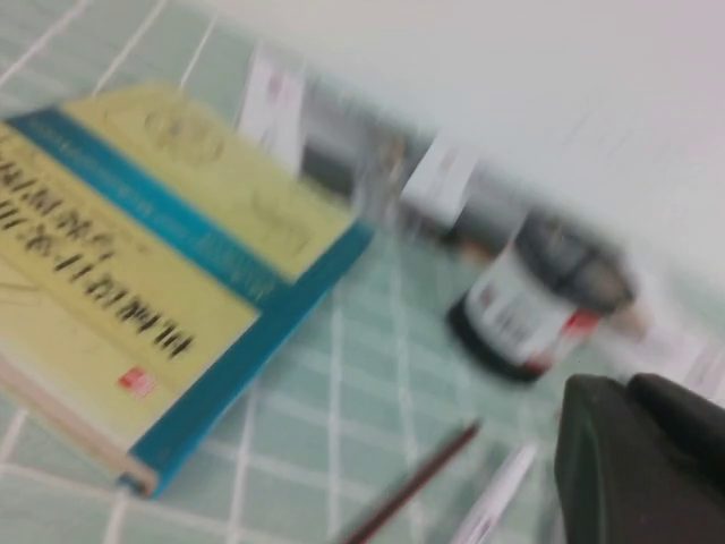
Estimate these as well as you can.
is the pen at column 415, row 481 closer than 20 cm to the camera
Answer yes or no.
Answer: no
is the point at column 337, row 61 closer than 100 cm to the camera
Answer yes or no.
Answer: yes
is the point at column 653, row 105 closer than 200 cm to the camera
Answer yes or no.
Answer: yes
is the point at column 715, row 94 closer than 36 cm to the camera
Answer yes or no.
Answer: no
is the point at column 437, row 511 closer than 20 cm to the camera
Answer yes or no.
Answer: no
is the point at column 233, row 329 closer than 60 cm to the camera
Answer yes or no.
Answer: yes
